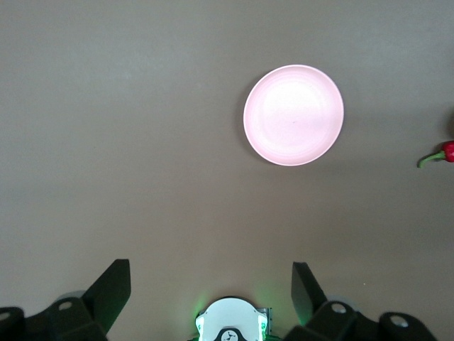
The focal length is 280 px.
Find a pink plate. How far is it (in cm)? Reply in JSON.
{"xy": [294, 109], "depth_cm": 56.2}
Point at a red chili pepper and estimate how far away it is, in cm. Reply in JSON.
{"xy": [440, 155], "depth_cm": 58.0}
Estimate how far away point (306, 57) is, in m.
0.536
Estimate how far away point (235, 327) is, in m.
0.647
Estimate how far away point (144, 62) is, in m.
0.544
